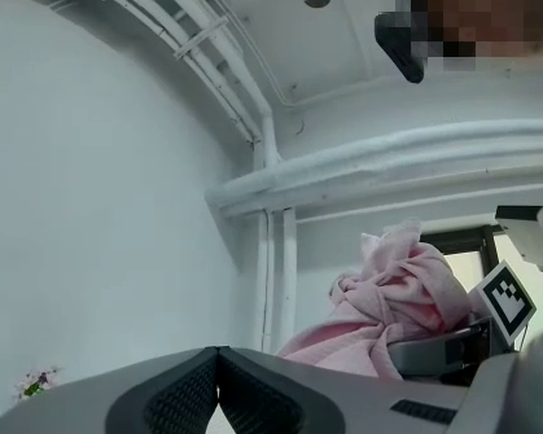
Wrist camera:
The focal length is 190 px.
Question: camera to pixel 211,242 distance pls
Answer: Roughly 131.7 cm from the viewpoint.

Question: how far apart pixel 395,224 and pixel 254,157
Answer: Around 118.6 cm, point to point.

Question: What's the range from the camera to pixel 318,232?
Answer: Maybe 150.5 cm.

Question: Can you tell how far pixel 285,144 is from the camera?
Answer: That's 177.3 cm.

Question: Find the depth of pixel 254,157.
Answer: Pixel 254,157 sits about 166.7 cm away.

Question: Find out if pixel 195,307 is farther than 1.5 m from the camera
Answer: nope

